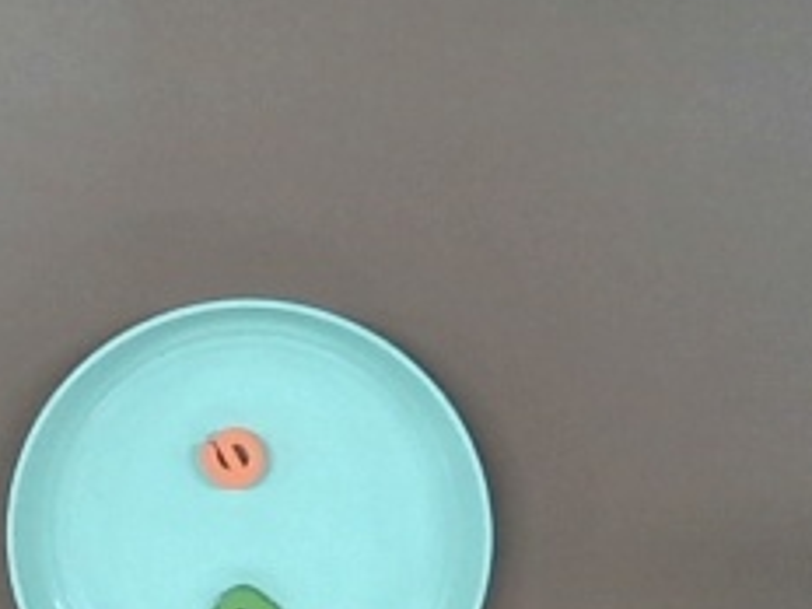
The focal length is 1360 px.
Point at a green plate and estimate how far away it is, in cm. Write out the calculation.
Pixel: (99, 596)
Edges: (5, 535), (495, 535)
Apparent size = 495 − 5 = 490 px
Real size ≈ 20.0 cm
Distance from the camera = focal length × real size / apparent size = 1360 × 20.0 / 490 = 55.5 cm
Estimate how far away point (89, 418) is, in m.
0.560
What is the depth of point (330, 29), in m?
0.545
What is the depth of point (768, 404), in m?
0.563
